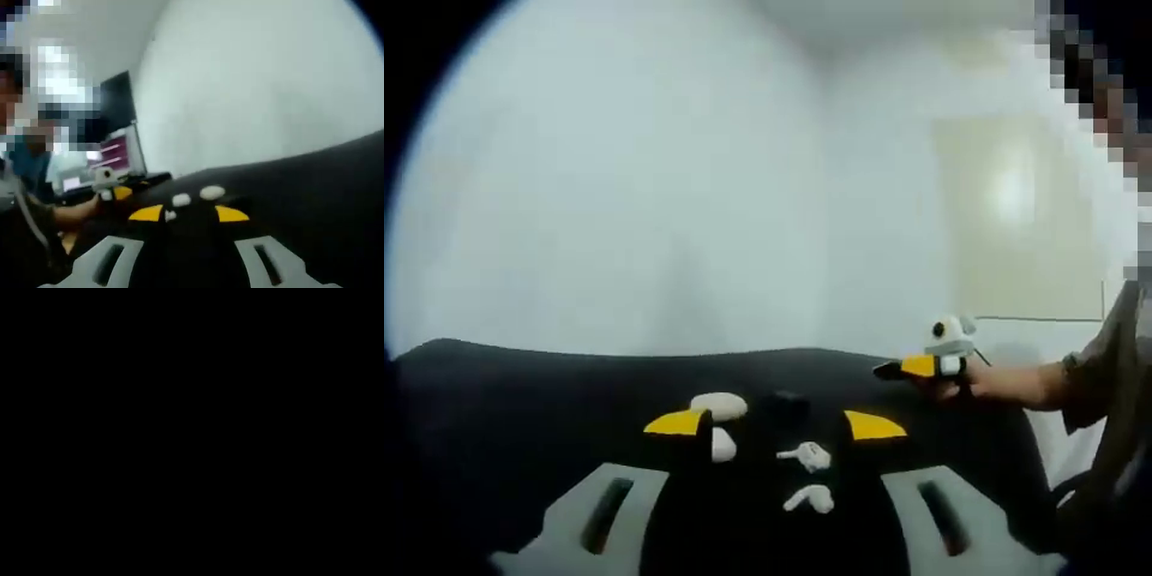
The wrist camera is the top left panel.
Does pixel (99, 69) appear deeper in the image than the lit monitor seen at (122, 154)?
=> yes
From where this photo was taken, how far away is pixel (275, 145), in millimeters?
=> approx. 496 mm
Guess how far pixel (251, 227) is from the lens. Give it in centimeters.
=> approx. 6.9 cm
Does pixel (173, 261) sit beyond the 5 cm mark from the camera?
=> yes
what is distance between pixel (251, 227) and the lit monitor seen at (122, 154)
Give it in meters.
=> approx. 0.814 m
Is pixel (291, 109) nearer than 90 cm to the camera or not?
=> yes
